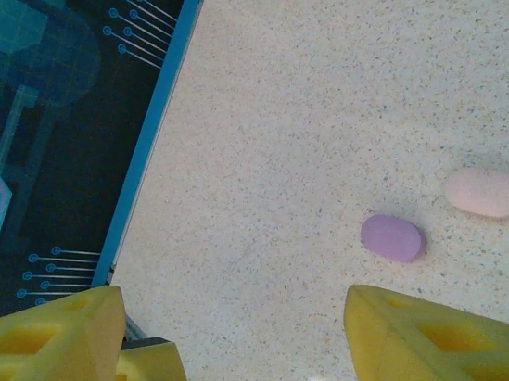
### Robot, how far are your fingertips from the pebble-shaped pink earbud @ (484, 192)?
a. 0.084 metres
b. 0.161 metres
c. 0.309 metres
c

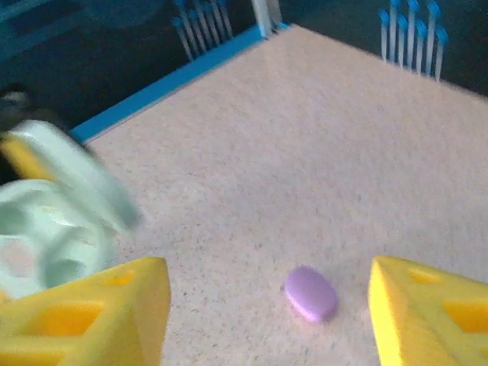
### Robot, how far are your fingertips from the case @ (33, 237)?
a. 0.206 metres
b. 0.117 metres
b

